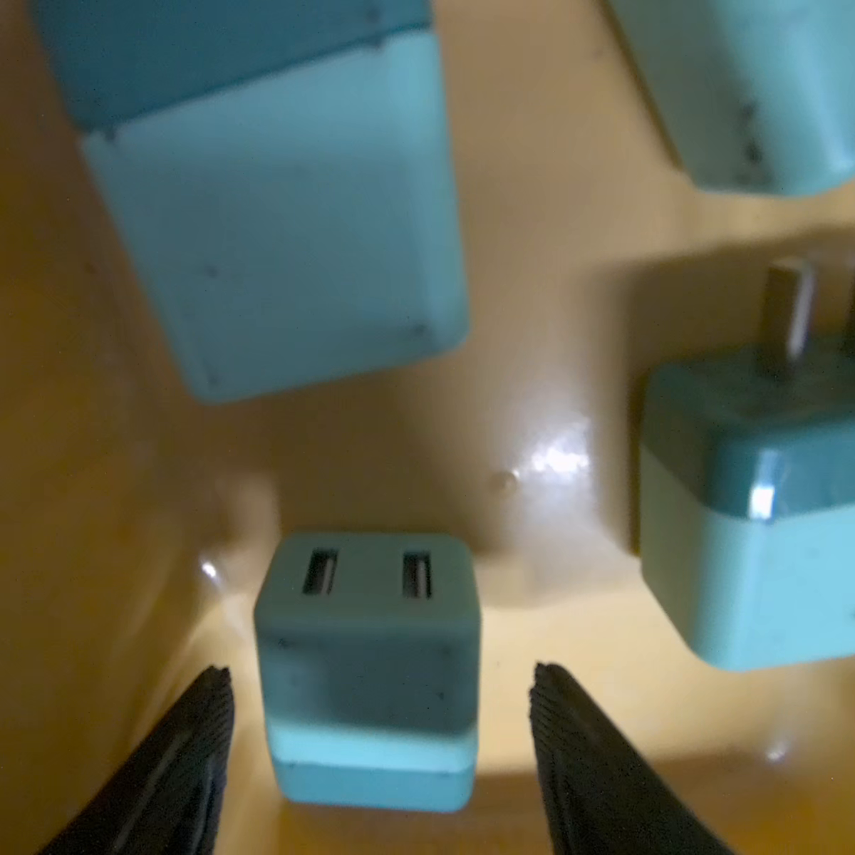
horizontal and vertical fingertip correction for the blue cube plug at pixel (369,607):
Left: 0.002 meters, up: 0.023 meters.
